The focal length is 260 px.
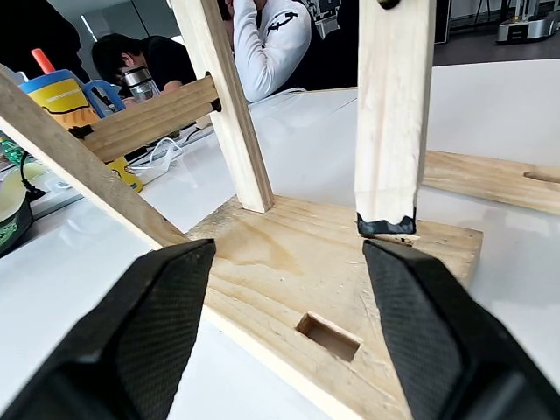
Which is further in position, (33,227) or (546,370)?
(33,227)

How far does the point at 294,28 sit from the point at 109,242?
0.832m

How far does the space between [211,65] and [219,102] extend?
0.025 meters

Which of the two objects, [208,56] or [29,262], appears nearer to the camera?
[208,56]

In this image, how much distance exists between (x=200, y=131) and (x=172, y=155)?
17.3cm

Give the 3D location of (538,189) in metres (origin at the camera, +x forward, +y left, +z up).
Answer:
(0.187, -0.179, 0.028)

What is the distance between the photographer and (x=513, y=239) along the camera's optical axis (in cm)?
18.1

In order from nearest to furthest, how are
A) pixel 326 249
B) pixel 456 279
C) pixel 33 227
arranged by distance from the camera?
pixel 456 279
pixel 326 249
pixel 33 227

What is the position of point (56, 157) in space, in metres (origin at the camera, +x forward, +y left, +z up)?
(0.135, 0.117, 0.036)

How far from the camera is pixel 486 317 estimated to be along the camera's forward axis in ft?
0.179

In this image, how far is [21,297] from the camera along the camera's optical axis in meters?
0.317

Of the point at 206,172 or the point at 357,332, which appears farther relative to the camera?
the point at 206,172

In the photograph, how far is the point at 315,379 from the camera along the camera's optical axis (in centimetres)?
12.1

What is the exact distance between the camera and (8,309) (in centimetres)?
30.5

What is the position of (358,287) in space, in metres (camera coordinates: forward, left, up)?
(0.155, -0.043, -0.034)

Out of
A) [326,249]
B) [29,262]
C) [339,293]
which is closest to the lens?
[339,293]

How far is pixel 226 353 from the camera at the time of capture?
6.95 inches

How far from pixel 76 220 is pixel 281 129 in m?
0.416

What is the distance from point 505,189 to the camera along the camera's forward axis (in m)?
0.202

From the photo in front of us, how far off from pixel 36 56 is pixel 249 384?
53.0cm

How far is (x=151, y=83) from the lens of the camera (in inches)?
27.40

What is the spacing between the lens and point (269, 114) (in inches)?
26.76

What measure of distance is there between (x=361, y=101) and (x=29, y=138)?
6.29 inches
